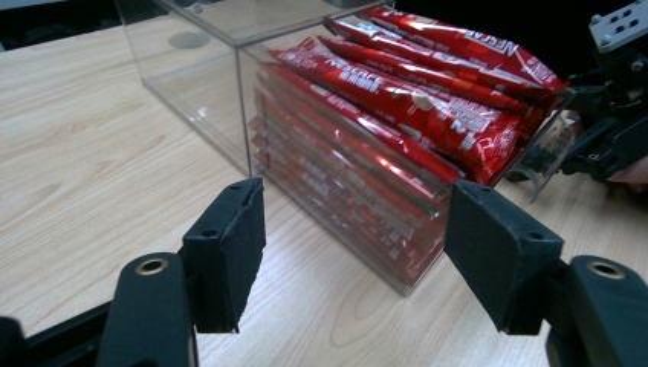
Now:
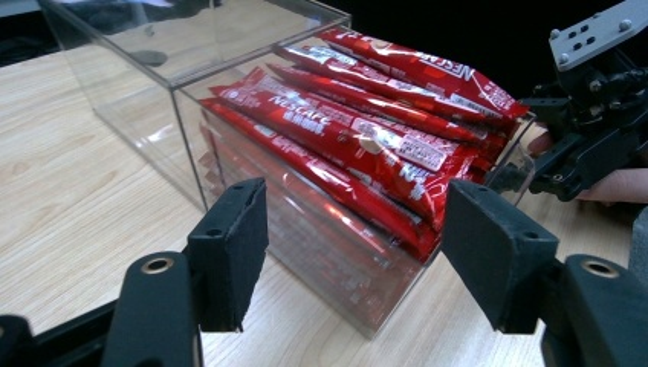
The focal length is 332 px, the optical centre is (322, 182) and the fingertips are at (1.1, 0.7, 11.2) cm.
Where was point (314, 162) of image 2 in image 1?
[367, 118]
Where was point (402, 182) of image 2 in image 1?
[453, 135]
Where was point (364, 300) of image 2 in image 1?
[404, 254]
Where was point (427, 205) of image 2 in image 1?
[477, 154]
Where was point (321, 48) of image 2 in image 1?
[367, 24]
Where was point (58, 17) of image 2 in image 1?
out of view
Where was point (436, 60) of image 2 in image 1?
[480, 36]
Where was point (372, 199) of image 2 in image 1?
[421, 152]
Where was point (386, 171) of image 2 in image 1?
[437, 125]
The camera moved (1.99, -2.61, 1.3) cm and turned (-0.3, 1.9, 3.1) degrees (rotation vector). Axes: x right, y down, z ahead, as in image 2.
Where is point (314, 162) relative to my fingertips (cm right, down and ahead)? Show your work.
Match in image 1: (367, 118)
Lens distortion: small
Without the rotation = (367, 118) rotated by (0.3, -1.9, -3.1) degrees = (352, 114)
Shift in y = 114 - 162 = -48 px
Pixels from centre = 114 - 182 = -68 px
Depth = (focal length × move down - pixels from centre × move ahead) / shift = (332 × (-2.61) - (-68) × 1.3) / (-48) = (-866.52 - (-88.4)) / (-48) = -778.12 / (-48) = 16.2 cm
Right of the camera = (x - centre x) × depth / focal length = (314 - 322) × 16.2 / 332 = -0.4 cm
Down from the camera = (y - centre y) × depth / focal length = (162 - 182) × 16.2 / 332 = -1.0 cm
Offset = (right, down, depth) - fingertips = (-0.4, -1.0, 16.2) - (1.1, 0.7, 11.2) = (-1.5, -1.7, 5.0) cm
Between the fingers? no
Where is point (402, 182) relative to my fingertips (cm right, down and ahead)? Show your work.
Match in image 1: (453, 135)
Lens distortion: small
Without the rotation = (453, 135) rotated by (0.3, -1.9, -3.1) degrees = (438, 127)
Shift in y = 127 - 182 = -55 px
Pixels from centre = 127 - 182 = -55 px
Depth = (focal length × move down - pixels from centre × move ahead) / shift = (332 × (-2.61) - (-55) × 1.3) / (-55) = (-866.52 - (-71.5)) / (-55) = -795.02 / (-55) = 14.5 cm
Right of the camera = (x - centre x) × depth / focal length = (402 - 322) × 14.5 / 332 = 3.5 cm
Down from the camera = (y - centre y) × depth / focal length = (182 - 182) × 14.5 / 332 = 0.0 cm
Offset = (right, down, depth) - fingertips = (3.5, 0.0, 14.5) - (1.1, 0.7, 11.2) = (2.4, -0.7, 3.3) cm
Between the fingers? no
